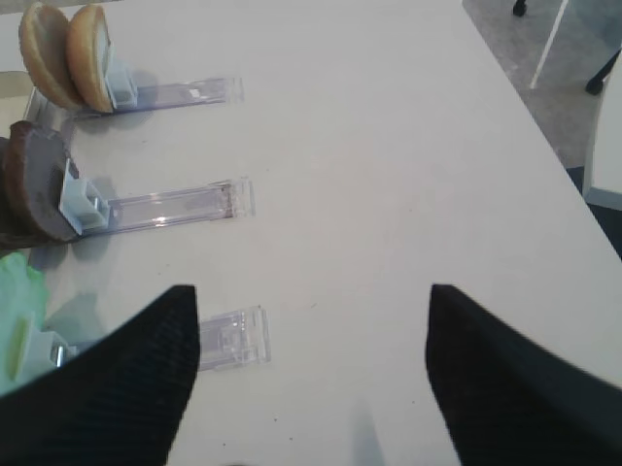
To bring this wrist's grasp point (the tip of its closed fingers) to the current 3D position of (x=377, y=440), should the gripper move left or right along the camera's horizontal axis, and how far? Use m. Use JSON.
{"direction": "right", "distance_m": 0.040}

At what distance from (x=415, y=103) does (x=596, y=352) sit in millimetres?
271

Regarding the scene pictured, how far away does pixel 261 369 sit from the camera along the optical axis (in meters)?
0.324

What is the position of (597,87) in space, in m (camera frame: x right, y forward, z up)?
(0.959, 1.620, 0.443)

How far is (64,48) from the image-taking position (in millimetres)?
425

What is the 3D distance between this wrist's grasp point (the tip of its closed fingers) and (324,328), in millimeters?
224

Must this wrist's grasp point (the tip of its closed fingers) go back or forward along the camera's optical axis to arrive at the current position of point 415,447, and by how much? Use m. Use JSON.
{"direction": "forward", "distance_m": 0.172}

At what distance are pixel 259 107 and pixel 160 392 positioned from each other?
0.410 m

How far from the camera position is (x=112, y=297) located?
1.175 ft

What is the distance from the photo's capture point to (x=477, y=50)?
0.523 metres

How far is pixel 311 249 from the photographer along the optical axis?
38.0 centimetres

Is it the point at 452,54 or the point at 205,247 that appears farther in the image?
the point at 452,54

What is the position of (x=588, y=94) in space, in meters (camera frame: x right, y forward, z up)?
(0.941, 1.639, 0.424)

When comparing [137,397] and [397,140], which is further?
[397,140]

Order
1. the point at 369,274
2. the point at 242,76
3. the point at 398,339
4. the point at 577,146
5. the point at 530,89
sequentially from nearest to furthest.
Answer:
the point at 398,339
the point at 369,274
the point at 242,76
the point at 577,146
the point at 530,89

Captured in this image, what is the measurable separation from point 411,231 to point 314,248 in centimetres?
8.1

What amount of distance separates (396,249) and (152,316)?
11.63 inches

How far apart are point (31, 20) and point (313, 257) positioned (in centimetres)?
30.1

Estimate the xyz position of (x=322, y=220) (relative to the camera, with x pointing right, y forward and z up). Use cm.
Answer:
(0.7, 39.5, -0.2)

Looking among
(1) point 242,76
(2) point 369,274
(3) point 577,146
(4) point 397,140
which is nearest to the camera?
(2) point 369,274

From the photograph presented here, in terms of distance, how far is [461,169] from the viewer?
42.3 cm

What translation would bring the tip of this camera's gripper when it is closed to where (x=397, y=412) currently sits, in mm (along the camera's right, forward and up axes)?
(54, 184, -99)

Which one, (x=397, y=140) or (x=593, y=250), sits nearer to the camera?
(x=593, y=250)

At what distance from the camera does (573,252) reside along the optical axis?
37.1 cm

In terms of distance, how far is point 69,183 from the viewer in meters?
0.367

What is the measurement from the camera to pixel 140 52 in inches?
21.09

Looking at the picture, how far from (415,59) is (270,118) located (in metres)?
0.176
